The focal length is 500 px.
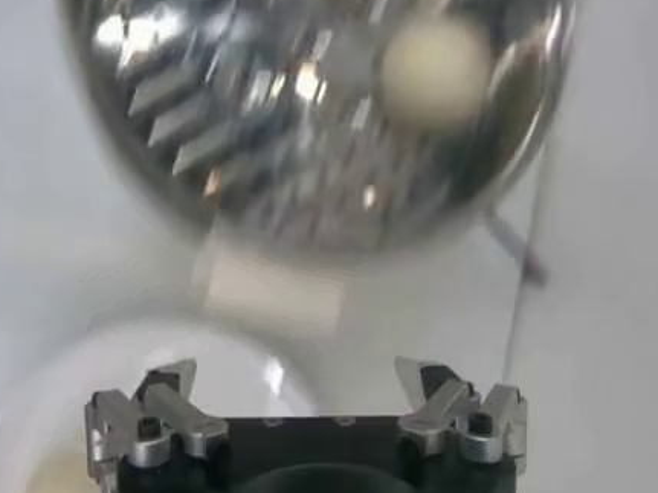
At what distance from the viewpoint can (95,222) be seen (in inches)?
16.85

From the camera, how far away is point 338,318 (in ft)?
1.627

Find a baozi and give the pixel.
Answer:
[435, 64]

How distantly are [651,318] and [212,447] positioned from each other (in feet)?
1.784

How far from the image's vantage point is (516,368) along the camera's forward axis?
542 mm

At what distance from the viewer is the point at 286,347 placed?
47.8cm

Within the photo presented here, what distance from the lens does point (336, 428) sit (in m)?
0.161

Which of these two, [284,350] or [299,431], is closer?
[299,431]

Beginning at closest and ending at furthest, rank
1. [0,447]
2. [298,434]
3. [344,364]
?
1. [298,434]
2. [0,447]
3. [344,364]

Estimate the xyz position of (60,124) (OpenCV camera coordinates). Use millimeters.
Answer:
(-238, -108, 422)

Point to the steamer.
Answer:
[316,103]

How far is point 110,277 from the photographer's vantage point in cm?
43.0

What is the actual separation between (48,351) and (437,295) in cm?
37.5

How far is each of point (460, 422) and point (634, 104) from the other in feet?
1.800

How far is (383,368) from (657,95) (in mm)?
416

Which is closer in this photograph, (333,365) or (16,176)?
(16,176)

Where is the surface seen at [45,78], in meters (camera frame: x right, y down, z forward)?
(-0.251, -0.149, 0.420)

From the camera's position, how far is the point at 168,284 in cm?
44.6

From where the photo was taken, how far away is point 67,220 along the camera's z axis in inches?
16.56
